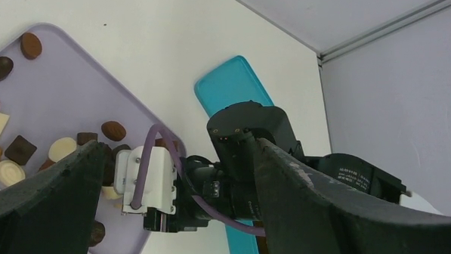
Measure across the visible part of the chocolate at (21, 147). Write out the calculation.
Physical size ≈ 2.7 cm
Edges: (13, 160), (27, 140)
Size in pixels = √((27 - 13)² + (160 - 140)²) = 24 px
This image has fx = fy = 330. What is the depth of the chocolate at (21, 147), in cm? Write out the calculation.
Distance from the camera = focal length · physical size / size in pixels = 330 · 2.7 / 24 = 37.1 cm
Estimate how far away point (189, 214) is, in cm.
35.0
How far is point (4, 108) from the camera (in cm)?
39.6
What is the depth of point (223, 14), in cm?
74.8
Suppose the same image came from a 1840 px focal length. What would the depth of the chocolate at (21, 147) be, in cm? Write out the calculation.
Distance from the camera = focal length · physical size / size in pixels = 1840 · 2.7 / 24 = 207.0 cm
